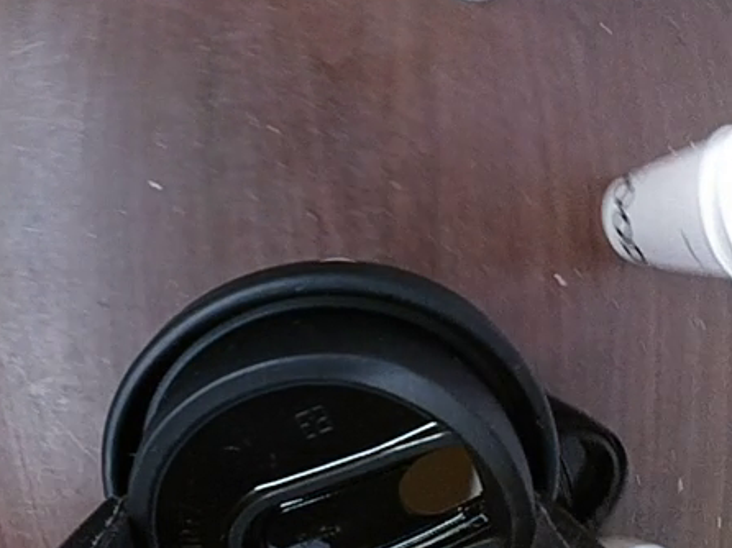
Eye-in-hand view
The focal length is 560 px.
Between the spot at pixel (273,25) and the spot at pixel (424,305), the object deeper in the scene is the spot at pixel (273,25).
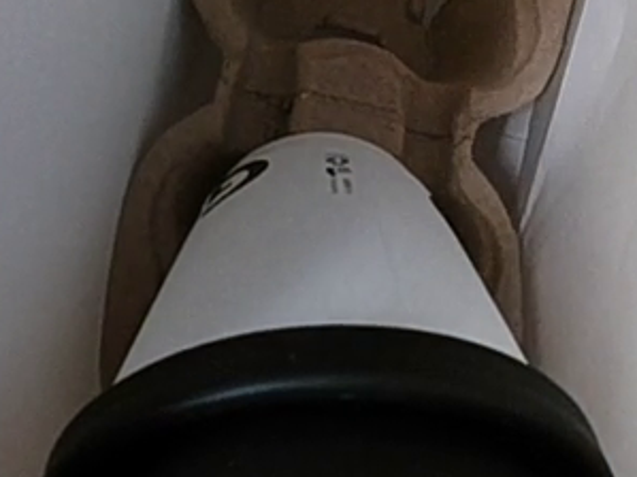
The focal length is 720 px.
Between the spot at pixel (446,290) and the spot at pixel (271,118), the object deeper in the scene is the spot at pixel (271,118).
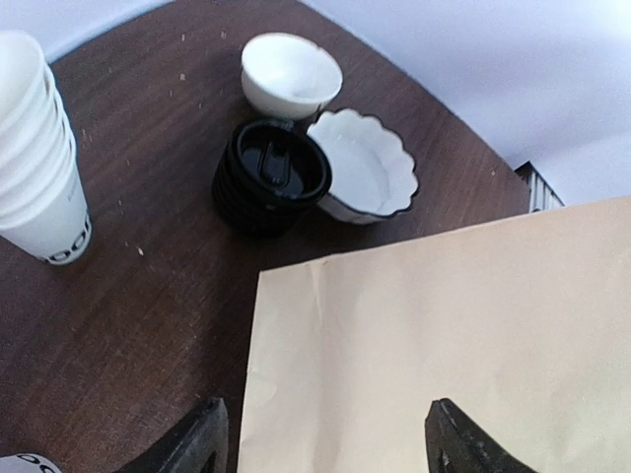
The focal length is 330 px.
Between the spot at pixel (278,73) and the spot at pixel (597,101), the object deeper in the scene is the spot at pixel (597,101).
